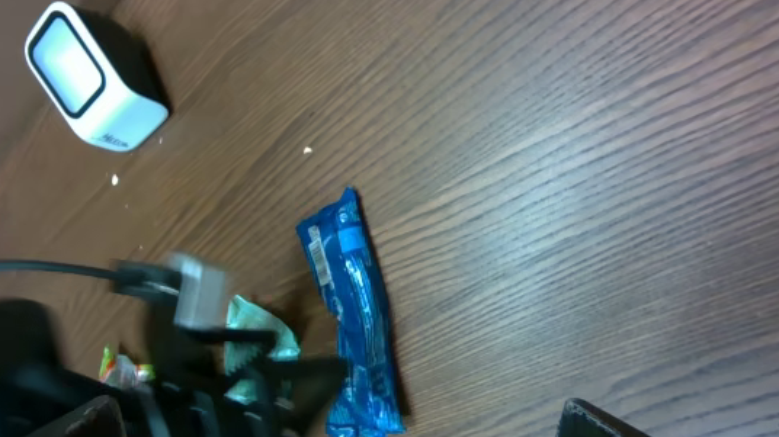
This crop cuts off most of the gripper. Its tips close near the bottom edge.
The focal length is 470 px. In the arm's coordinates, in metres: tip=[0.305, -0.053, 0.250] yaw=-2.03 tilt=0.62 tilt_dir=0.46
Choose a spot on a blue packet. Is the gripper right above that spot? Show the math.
Blue packet: at (330, 231)
Spot straight below the gripper: (529, 280)
Error right in the image: about -0.145 m
Error up in the image: about 0.031 m
Image right, in the arm's axes = (cos(yaw), sin(yaw)) = (cos(-2.03), sin(-2.03)) = (-0.443, -0.896)
Image up, in the arm's axes = (-sin(yaw), cos(yaw)) = (0.896, -0.443)
Move = error right * image right + error up * image up = -0.145 * (-0.443, -0.896) + 0.031 * (0.896, -0.443) = (0.092, 0.116) m
Goal = tip + move = (0.305, -0.053) + (0.092, 0.116) = (0.397, 0.063) m
Distance to move = sqrt(0.092^2 + 0.116^2) = 0.148 m
Lined up (within 0.02 m)? 0.148 >= 0.02, so no
